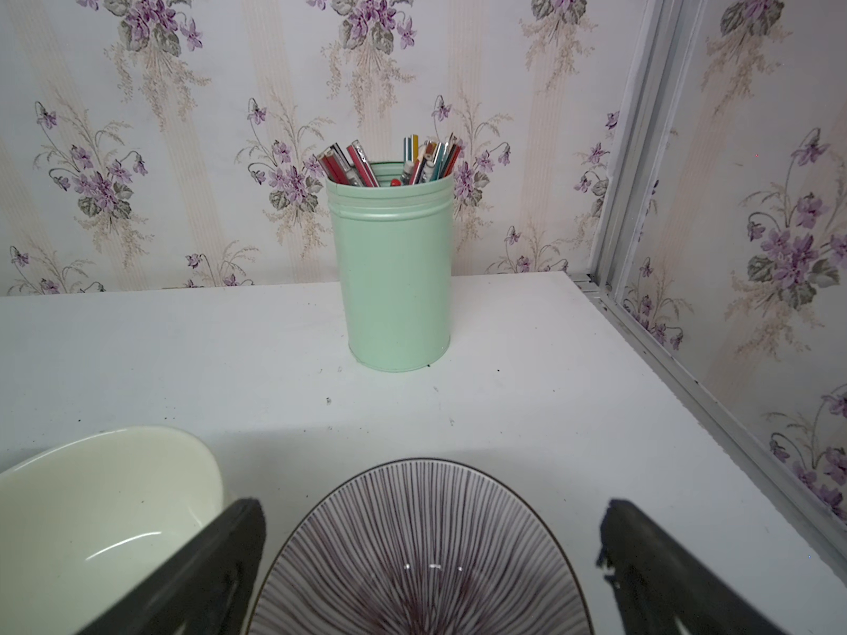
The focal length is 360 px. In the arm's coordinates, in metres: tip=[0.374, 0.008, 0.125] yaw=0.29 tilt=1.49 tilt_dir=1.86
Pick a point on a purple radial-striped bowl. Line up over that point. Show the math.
Purple radial-striped bowl: pixel (423, 552)
Where the gripper would land: below the image
Offset right in the image ≈ -0.002 m
Offset up in the image ≈ 0.035 m
Image right, in the arm's axes = (cos(yaw), sin(yaw)) = (cos(0.29), sin(0.29)) = (0.958, 0.286)
Image up, in the arm's axes = (-sin(yaw), cos(yaw)) = (-0.286, 0.958)
Move = offset right * image right + offset up * image up = -0.002 * (0.958, 0.286) + 0.035 * (-0.286, 0.958) = (-0.012, 0.033) m
New position = tip + move = (0.374, 0.008) + (-0.012, 0.033) = (0.362, 0.041) m
Length of the move = sqrt((-0.012)^2 + 0.033^2) = 0.035 m
Already lined up (within 0.02 m)? 0.035 >= 0.02, so no
